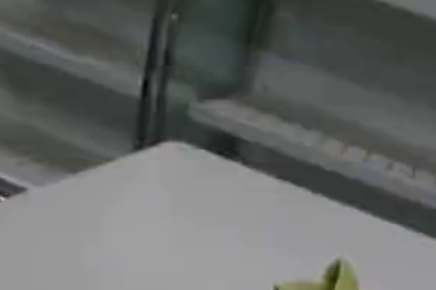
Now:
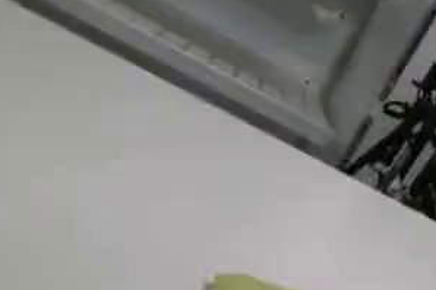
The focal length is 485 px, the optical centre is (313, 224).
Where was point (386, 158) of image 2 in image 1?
out of view
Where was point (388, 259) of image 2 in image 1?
out of view
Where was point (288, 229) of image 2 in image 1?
out of view
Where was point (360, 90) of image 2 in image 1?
out of view
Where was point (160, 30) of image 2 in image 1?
[389, 164]
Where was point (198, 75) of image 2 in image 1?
[430, 202]
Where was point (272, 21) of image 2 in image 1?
out of view
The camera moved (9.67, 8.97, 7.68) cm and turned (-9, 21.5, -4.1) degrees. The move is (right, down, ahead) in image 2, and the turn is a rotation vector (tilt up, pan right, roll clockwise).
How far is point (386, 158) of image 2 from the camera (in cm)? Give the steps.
In image 1: out of view, so can't triangulate
Estimated depth ≈ 134.8 cm
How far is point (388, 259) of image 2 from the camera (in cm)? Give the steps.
In image 1: out of view, so can't triangulate
Estimated depth ≈ 46.8 cm
